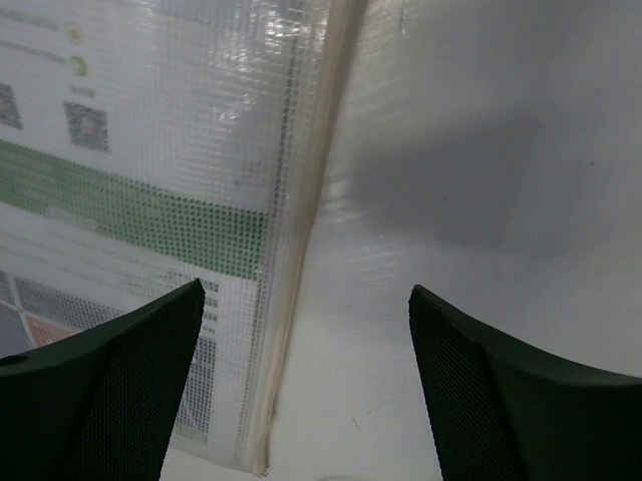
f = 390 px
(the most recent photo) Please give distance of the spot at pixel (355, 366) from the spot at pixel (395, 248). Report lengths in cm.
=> 7.9 cm
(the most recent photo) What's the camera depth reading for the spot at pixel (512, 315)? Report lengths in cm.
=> 18.0 cm
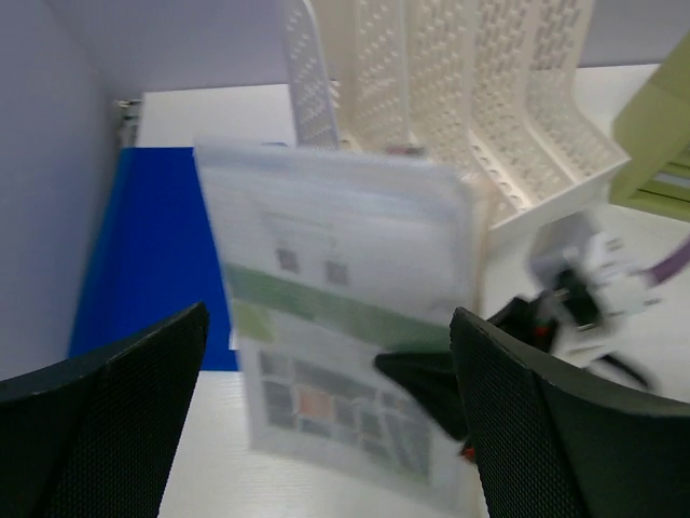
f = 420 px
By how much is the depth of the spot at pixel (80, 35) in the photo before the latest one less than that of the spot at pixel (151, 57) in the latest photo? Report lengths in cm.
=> 44.6 cm
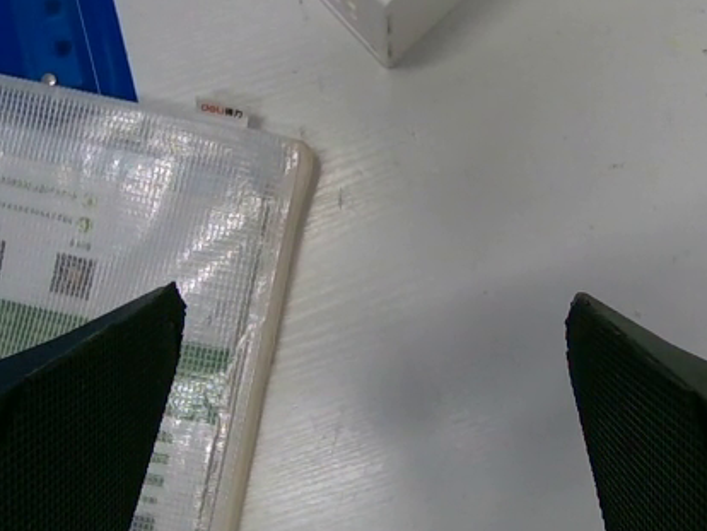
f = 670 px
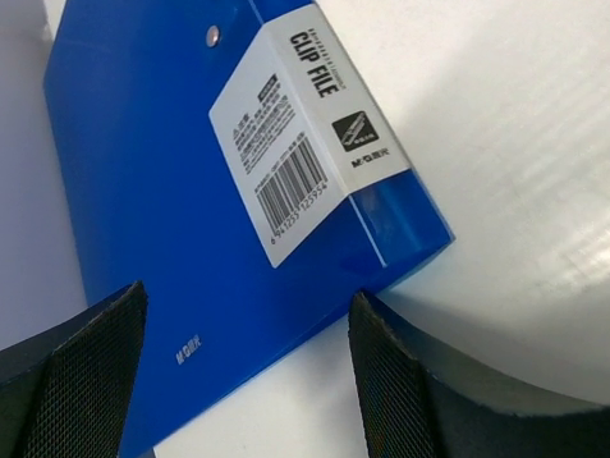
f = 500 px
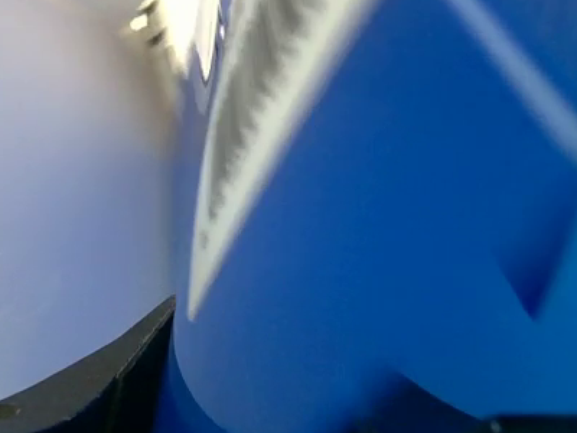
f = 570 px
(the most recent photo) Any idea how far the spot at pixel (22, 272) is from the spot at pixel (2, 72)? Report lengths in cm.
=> 12.6 cm
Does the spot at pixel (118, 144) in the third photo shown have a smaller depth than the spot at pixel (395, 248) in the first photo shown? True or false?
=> false
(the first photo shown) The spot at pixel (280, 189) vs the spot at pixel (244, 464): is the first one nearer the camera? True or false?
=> true
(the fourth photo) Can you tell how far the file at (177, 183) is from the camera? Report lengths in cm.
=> 21.6 cm
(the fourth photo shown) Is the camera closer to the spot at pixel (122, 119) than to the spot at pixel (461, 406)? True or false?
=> false
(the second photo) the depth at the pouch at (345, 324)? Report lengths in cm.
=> 30.4 cm
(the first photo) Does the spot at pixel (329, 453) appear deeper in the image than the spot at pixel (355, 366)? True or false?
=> true
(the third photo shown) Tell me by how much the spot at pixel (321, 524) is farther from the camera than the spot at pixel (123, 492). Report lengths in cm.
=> 22.2 cm
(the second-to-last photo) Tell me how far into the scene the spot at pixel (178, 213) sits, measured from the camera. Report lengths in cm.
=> 21.5 cm
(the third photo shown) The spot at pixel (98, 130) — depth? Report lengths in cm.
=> 33.0 cm
